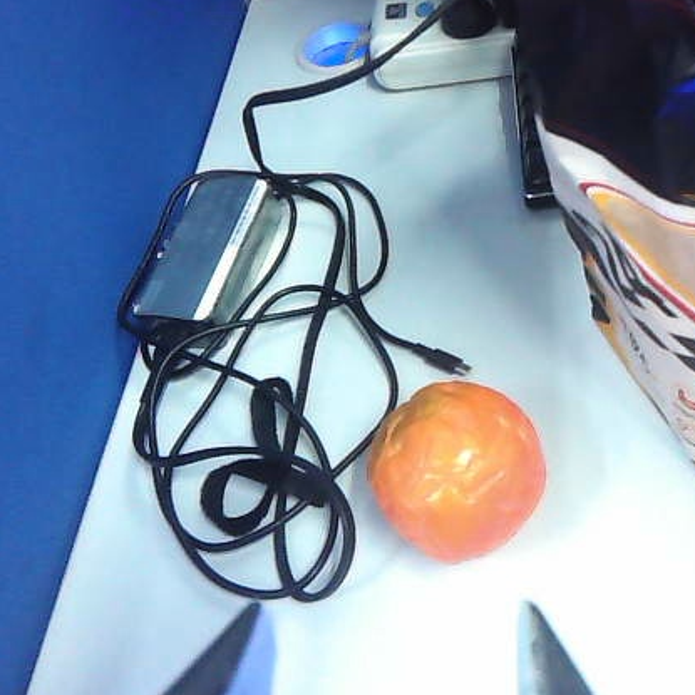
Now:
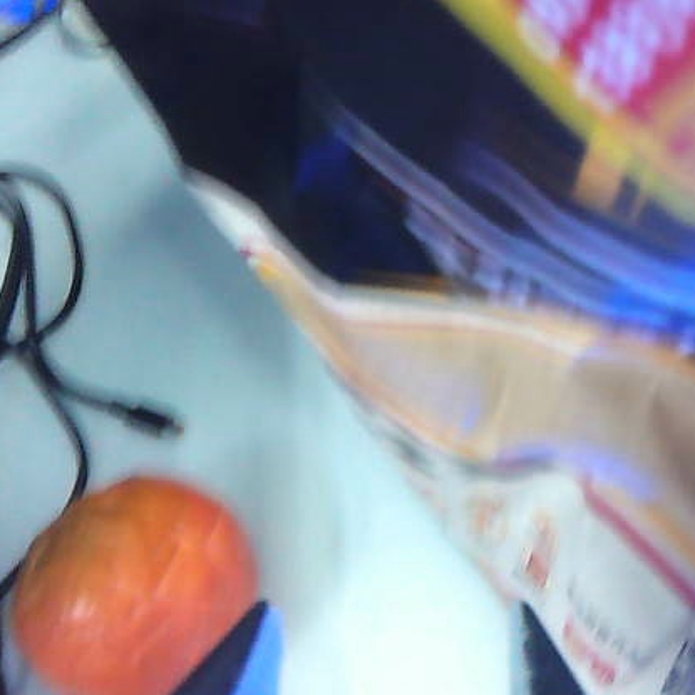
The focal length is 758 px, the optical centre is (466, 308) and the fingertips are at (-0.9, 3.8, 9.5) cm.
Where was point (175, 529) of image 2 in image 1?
[497, 412]
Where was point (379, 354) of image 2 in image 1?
[694, 256]
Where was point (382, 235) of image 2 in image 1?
out of view
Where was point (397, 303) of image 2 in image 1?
out of view
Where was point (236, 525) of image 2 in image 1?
[533, 425]
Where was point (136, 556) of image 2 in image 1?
[472, 425]
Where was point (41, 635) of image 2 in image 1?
[402, 475]
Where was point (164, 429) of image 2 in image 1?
[457, 366]
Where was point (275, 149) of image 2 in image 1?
[634, 101]
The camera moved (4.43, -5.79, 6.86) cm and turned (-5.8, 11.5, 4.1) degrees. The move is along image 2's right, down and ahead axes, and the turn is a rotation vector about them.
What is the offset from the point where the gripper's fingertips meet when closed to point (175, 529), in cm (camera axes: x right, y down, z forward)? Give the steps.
Same point in image 1: (497, 412)
Lens distortion: small
Corrected for the turn = (497, 412) rotated by (5.8, -11.5, -4.1) degrees = (349, 338)
Shift in y = 338 - 529 = -191 px
Pixels from centre = 338 - 308 = 30 px
Depth = (focal length * move down - pixels from centre * move ahead) / shift = (758 * (-5.79) - 30 * 6.86) / (-191) = (-4388.82 - 205.8) / (-191) = -4594.62 / (-191) = 24.1 cm
Right of the camera = (x - centre x) * depth / focal length = (175 - 466) * 24.1 / 758 = -9.3 cm
Down from the camera = (y - centre y) * depth / focal length = (529 - 308) * 24.1 / 758 = 7.0 cm
Offset = (right, down, depth) - fingertips = (-9.3, 7.0, 24.1) - (-0.9, 3.8, 9.5) = (-8.4, 3.2, 14.6) cm
Is that point where the fingertips would close? no
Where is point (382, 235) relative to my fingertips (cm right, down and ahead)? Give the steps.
Same point in image 1: out of view, so can't triangulate
Depth: about 17.7 cm
Right of the camera = (x - centre x) * depth / focal length = (382 - 466) * 17.7 / 758 = -2.0 cm
Down from the camera = (y - centre y) * depth / focal length = (235 - 308) * 17.7 / 758 = -1.7 cm
Offset = (right, down, depth) - fingertips = (-2.0, -1.7, 17.7) - (-0.9, 3.8, 9.5) = (-1.1, -5.5, 8.2) cm
Is that point where the fingertips would close? no
